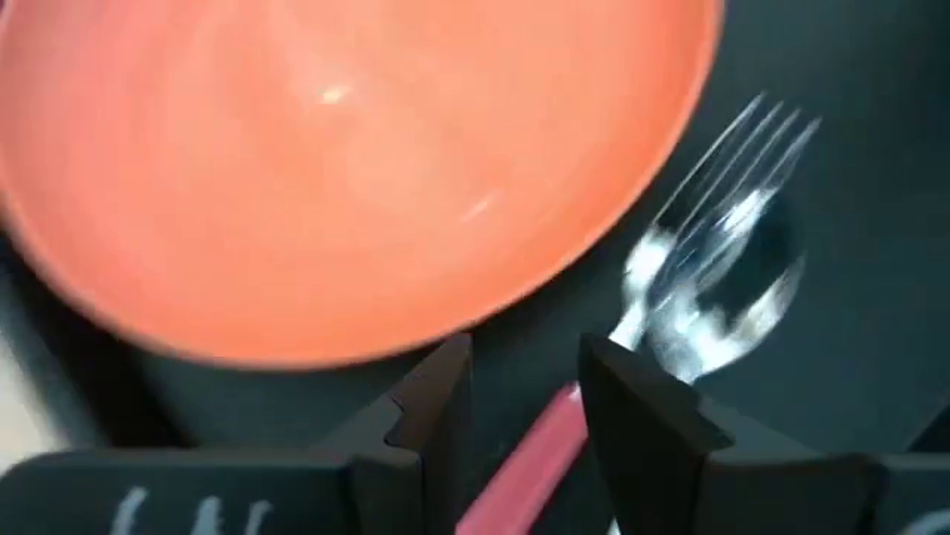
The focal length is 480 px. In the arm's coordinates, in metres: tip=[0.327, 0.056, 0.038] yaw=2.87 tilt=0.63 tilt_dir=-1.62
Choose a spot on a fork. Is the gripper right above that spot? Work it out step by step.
Fork: pixel (690, 244)
Spot straight below the gripper: (532, 363)
Error right in the picture ≈ 0.052 m
Error up in the picture ≈ 0.037 m
Picture right, in the arm's axes = (cos(yaw), sin(yaw)) = (cos(2.87), sin(2.87)) = (-0.963, 0.268)
Picture up, in the arm's axes = (-sin(yaw), cos(yaw)) = (-0.268, -0.963)
Move = error right × picture right + error up × picture up = 0.052 × (-0.963, 0.268) + 0.037 × (-0.268, -0.963) = (-0.060, -0.022) m
New position = tip + move = (0.327, 0.056) + (-0.060, -0.022) = (0.267, 0.034) m
Distance to move = √((-0.060)² + (-0.022)²) = 0.064 m
Lined up (within 0.02 m)? 0.064 ≥ 0.02, so no
